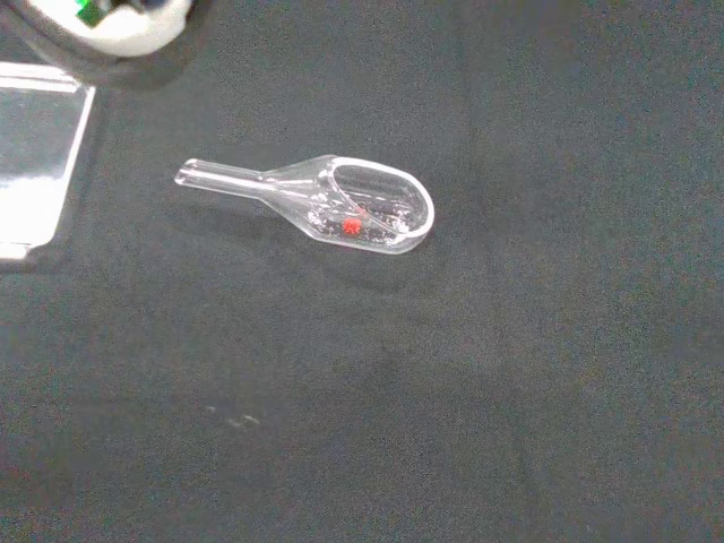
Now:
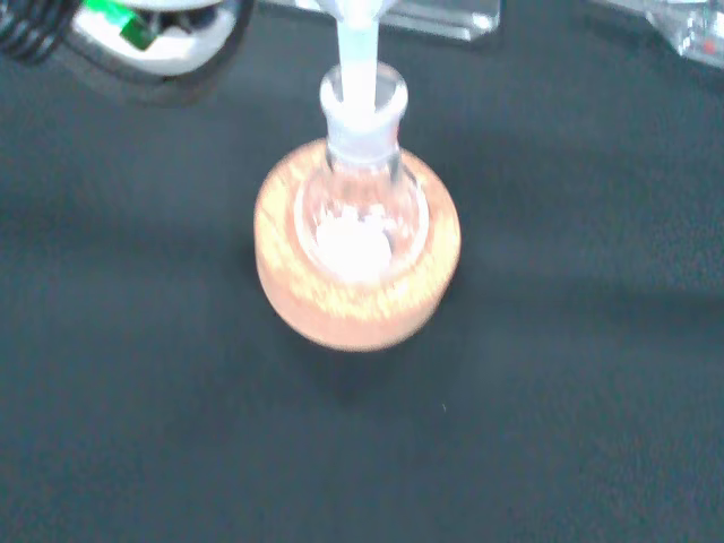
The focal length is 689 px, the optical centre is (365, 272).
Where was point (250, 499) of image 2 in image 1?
out of view
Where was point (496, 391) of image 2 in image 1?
out of view
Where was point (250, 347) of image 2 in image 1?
out of view
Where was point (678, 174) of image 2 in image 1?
[281, 410]
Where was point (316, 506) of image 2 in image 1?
out of view
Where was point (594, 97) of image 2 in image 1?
[181, 313]
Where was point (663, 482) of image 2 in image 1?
out of view
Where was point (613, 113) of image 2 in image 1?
[204, 333]
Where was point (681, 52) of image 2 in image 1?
[310, 234]
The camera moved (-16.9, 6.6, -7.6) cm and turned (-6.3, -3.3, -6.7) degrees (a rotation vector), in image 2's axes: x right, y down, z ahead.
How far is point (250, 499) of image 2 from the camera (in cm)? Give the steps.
Same point in image 1: out of view, so can't triangulate
Depth ≈ 24.4 cm
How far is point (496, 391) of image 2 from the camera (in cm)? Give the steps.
Same point in image 1: out of view, so can't triangulate
Depth ≈ 27.3 cm
